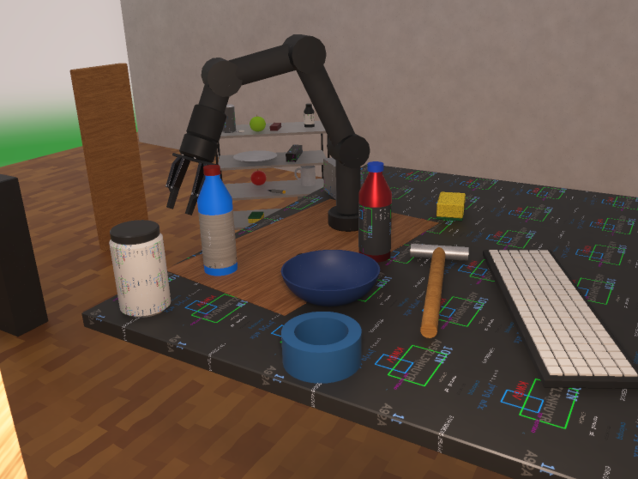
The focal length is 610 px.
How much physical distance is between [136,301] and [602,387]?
69.5cm

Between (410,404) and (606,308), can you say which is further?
(606,308)

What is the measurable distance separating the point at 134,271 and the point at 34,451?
1.341m

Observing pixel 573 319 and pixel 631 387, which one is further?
pixel 573 319

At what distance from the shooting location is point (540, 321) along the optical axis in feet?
3.038

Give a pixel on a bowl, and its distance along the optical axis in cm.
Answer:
[330,276], 110.2 cm

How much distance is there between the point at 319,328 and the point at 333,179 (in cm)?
70.4

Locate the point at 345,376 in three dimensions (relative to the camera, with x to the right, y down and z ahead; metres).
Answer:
(0.035, 0.185, 0.829)

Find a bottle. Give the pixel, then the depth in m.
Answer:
(216, 225), 1.106 m

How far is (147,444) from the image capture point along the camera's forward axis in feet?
6.537

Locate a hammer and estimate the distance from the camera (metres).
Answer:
[436,280], 1.048 metres

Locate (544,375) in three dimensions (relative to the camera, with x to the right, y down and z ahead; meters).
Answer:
(0.296, 0.178, 0.802)

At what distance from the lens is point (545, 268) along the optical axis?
110.1cm

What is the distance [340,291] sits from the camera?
961 mm

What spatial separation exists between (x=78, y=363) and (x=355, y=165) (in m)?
1.682

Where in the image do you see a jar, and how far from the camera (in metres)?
(140,268), 0.966 metres

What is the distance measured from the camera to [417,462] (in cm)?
188.5

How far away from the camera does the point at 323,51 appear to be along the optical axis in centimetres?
118.4

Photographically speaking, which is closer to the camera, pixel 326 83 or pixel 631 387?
pixel 631 387

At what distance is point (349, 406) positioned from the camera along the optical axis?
783 mm

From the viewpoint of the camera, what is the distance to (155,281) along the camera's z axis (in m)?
0.987
